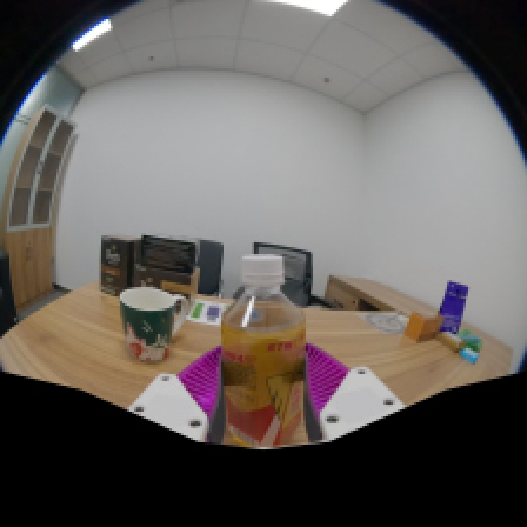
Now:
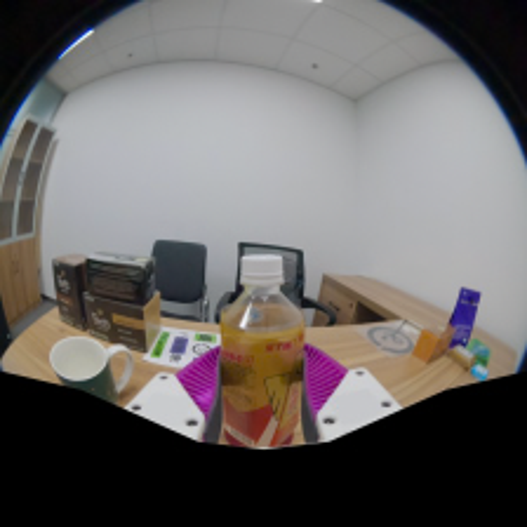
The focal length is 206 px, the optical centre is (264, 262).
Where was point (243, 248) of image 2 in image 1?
[257, 247]
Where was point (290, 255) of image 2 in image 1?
[300, 255]
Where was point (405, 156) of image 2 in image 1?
[408, 167]
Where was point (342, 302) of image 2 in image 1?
[346, 299]
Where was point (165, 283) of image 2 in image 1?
hidden
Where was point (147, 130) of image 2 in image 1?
[169, 133]
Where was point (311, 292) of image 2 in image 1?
[318, 290]
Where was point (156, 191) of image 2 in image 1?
[177, 192]
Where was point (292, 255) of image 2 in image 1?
[302, 255]
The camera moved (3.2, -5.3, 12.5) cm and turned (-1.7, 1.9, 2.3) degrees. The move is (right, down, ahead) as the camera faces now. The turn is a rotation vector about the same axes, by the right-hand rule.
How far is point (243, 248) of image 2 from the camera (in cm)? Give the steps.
Same point in image 1: (257, 247)
Lens distortion: small
Without the rotation = (257, 247) rotated by (1.7, -1.9, -2.3) degrees = (249, 241)
Shift in y = 241 - 248 = -7 px, too small to triangulate
Depth by eye ≈ 121.4 cm
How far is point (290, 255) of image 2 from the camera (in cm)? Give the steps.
Same point in image 1: (300, 255)
Lens distortion: small
Without the rotation = (300, 255) rotated by (1.7, -1.9, -2.3) degrees = (293, 248)
Shift in y = 248 - 255 = -7 px, too small to triangulate
Depth by eye ≈ 127.4 cm
